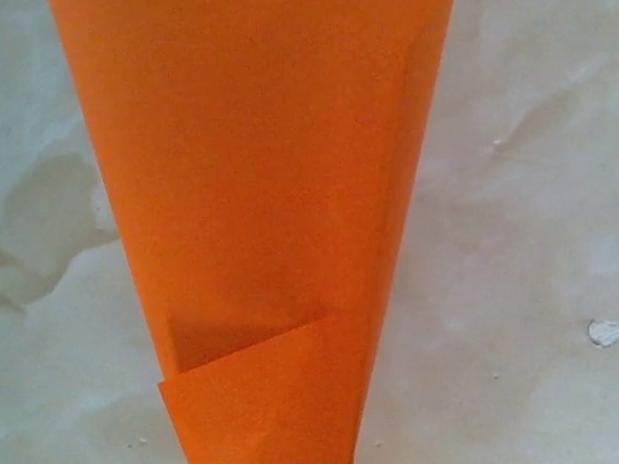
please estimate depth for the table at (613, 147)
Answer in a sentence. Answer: It's roughly 12.2 centimeters from the lens.
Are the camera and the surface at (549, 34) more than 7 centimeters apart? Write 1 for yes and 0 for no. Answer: 1
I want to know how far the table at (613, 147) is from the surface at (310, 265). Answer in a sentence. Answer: The distance is about 6.9 centimeters.
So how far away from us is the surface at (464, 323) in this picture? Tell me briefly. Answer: Looks like 12.3 centimeters.
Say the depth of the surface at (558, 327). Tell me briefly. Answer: About 12.0 centimeters.
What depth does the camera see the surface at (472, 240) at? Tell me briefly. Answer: Roughly 12.5 centimeters from the viewpoint.
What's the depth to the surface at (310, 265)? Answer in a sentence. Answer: The camera is 12.7 centimeters from the surface at (310, 265).
